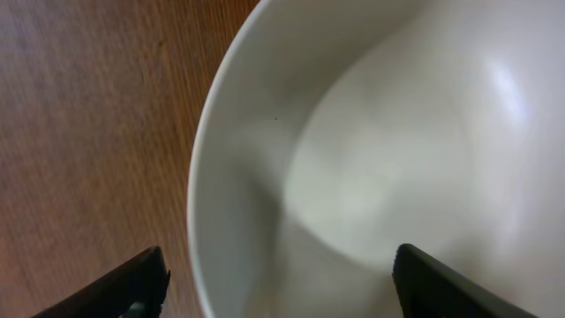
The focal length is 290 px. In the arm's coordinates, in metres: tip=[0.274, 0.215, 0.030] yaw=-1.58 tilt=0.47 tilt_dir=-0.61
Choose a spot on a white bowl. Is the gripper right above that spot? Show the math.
White bowl: at (380, 144)
Going straight down, the gripper lands at: (259, 227)
Offset right in the picture ≈ 0.066 m
Offset up in the picture ≈ 0.039 m
Picture right, in the arm's axes = (cos(yaw), sin(yaw)) = (cos(-1.58), sin(-1.58)) = (-0.009, -1.000)
Picture up, in the arm's axes = (-sin(yaw), cos(yaw)) = (1.000, -0.009)
Move = offset right × picture right + offset up × picture up = 0.066 × (-0.009, -1.000) + 0.039 × (1.000, -0.009) = (0.038, -0.066) m
New position = tip + move = (0.274, 0.215) + (0.038, -0.066) = (0.312, 0.149) m
Length of the move = √(0.038² + (-0.066)²) = 0.076 m
Lined up (within 0.02 m)? 0.076 ≥ 0.02, so no
